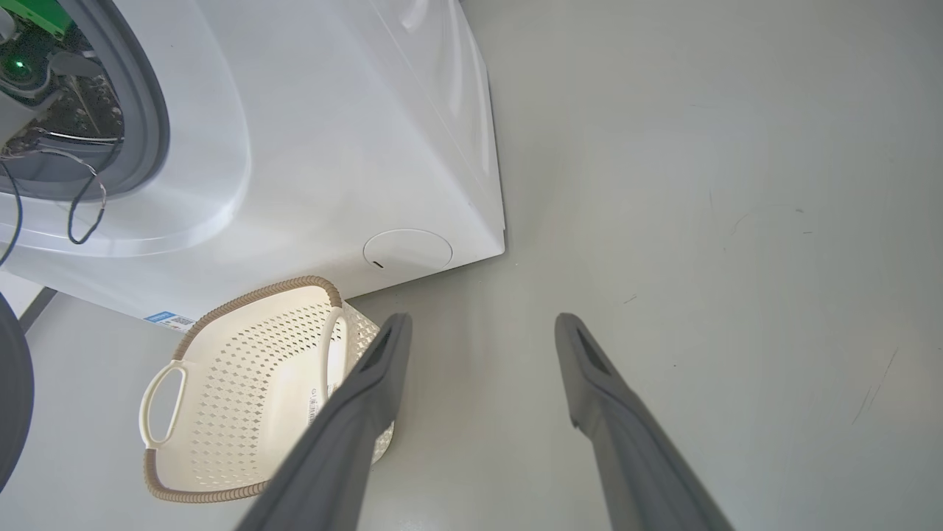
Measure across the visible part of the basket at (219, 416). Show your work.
True span ≈ 27.9 cm
Opposite edges: (160, 498), (322, 278)
Span in the image = √((322 - 160)² + (498 - 278)²) = 273 px
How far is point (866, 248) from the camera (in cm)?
29.4
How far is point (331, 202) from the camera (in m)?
0.343
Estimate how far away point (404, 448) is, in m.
0.398
